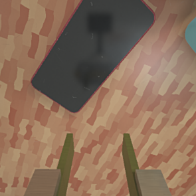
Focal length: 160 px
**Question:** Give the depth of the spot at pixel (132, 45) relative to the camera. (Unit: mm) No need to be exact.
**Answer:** 181

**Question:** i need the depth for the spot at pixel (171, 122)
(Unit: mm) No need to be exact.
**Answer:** 231

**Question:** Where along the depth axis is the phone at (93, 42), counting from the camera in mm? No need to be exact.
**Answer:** 180

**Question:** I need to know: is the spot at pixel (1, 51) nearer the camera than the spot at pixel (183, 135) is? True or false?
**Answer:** true

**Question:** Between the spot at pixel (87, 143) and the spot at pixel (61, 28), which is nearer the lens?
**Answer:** spot at pixel (61, 28)

